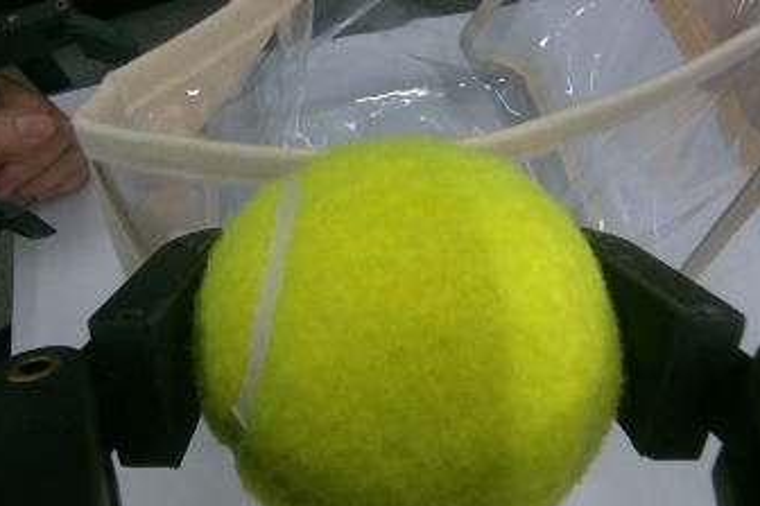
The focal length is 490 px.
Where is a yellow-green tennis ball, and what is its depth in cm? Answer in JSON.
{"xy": [426, 400], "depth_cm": 6.1}
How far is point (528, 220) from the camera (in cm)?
7.3
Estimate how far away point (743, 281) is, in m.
0.300
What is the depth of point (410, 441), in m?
0.061
